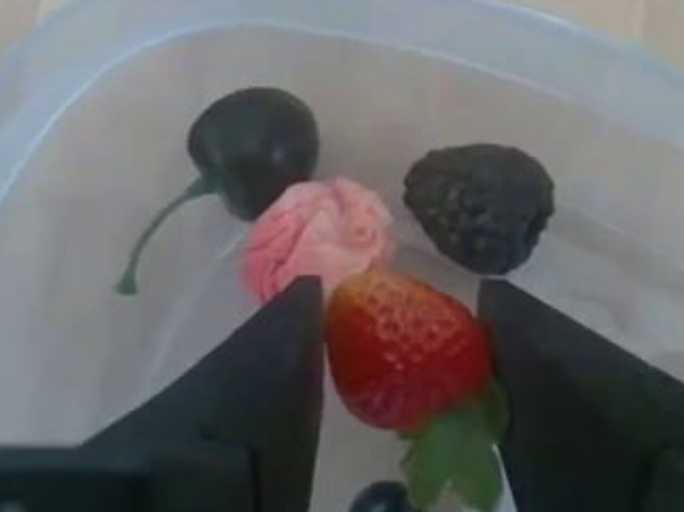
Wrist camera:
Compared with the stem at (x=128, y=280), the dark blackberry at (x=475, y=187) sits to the right in the photo.
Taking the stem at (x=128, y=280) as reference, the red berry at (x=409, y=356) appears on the right side in the photo.
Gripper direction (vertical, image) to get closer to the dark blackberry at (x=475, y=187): up.
